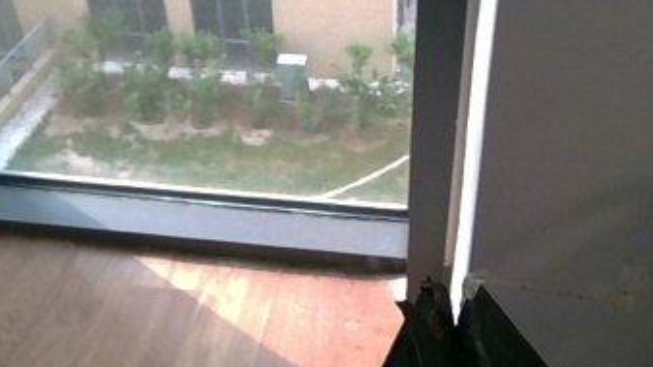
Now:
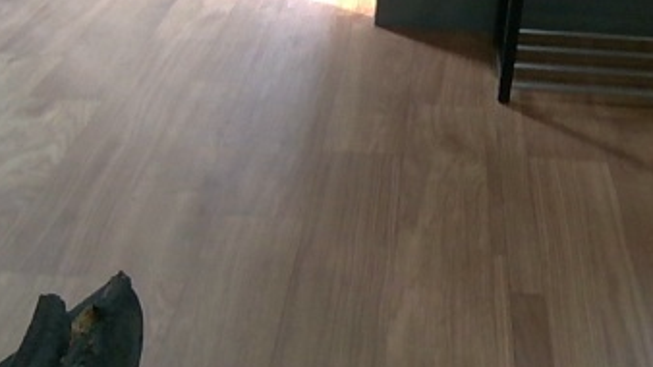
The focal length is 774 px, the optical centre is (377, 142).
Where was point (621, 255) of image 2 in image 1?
hidden
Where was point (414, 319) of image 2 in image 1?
hidden
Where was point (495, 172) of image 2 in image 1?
hidden
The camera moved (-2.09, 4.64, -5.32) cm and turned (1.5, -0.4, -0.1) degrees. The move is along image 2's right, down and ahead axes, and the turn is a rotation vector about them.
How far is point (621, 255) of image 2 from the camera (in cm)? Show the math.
In image 1: hidden, so can't triangulate
Depth ≈ 83.2 cm
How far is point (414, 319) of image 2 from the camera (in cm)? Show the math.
In image 1: hidden, so can't triangulate
Depth ≈ 75.6 cm
